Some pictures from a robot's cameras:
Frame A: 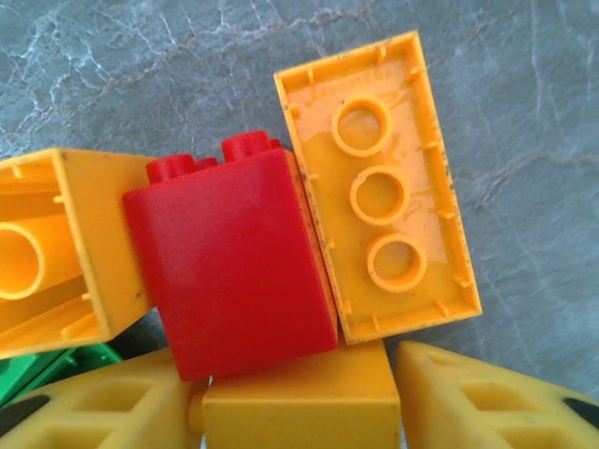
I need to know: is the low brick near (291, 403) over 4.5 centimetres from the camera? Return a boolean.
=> True
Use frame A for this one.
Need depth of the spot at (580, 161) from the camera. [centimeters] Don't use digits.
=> Nine centimetres
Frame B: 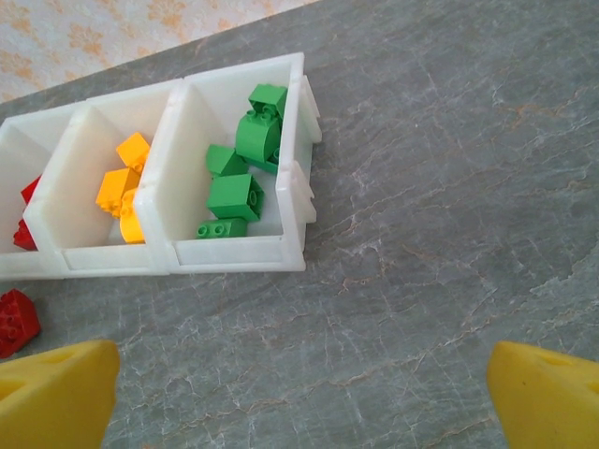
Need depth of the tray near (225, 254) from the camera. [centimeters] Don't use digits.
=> Twenty-eight centimetres
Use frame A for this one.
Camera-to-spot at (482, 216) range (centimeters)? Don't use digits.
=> Nine centimetres
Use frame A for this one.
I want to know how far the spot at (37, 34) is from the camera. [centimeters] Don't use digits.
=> Ten centimetres
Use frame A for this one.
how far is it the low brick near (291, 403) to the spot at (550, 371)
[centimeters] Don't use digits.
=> Seven centimetres
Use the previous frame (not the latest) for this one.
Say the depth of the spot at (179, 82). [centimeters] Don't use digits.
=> Nine centimetres
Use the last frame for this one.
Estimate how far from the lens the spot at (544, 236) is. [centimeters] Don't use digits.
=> Twenty-six centimetres
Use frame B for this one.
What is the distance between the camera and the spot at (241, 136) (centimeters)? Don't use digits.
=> Thirty-three centimetres
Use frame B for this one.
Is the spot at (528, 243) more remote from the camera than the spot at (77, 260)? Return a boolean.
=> False
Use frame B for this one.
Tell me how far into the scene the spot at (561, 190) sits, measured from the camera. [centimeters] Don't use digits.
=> Twenty-seven centimetres
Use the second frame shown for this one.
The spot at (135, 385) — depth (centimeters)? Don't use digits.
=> Thirty centimetres
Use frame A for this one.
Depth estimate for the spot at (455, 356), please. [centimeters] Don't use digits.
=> Eight centimetres
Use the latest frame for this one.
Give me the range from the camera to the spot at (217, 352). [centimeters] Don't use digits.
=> Twenty-nine centimetres
